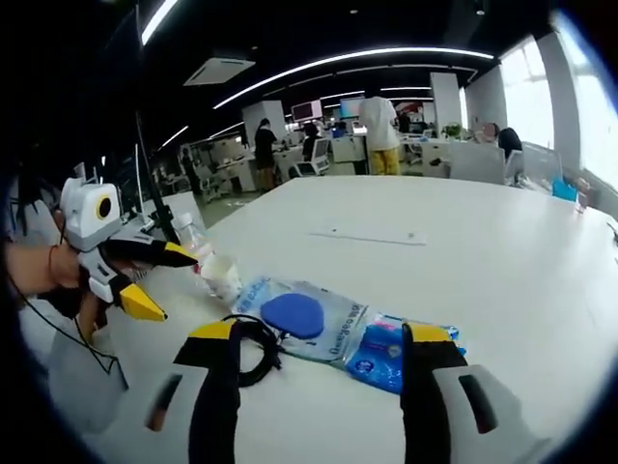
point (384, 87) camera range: 4.428 m.
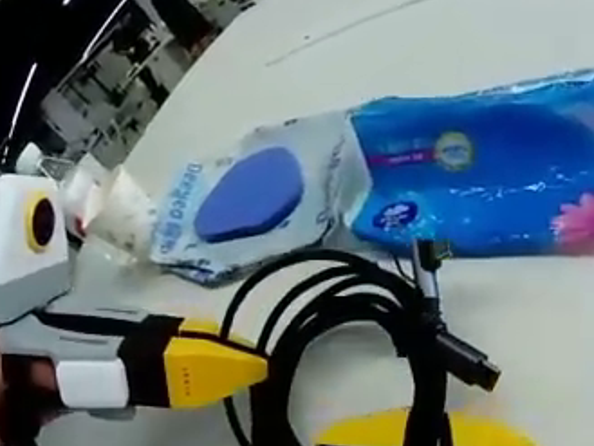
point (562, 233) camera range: 0.119 m.
